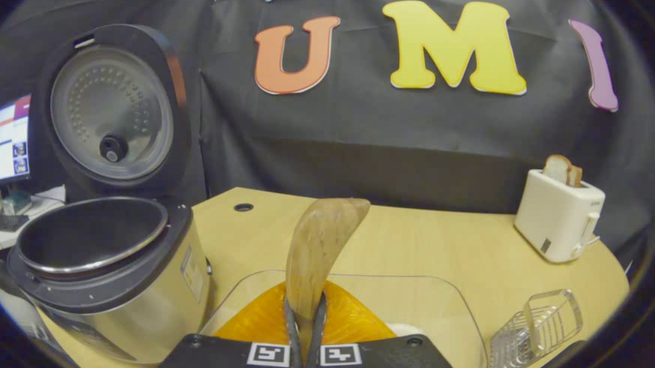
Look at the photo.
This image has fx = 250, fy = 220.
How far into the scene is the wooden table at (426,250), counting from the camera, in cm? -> 41.3 centimetres
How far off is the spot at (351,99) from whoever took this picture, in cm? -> 64.6 centimetres
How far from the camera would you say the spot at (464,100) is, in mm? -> 504 millimetres
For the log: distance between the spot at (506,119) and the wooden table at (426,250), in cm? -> 40.5 centimetres
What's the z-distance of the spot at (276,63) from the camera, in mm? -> 731 millimetres
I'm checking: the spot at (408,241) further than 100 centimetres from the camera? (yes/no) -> no
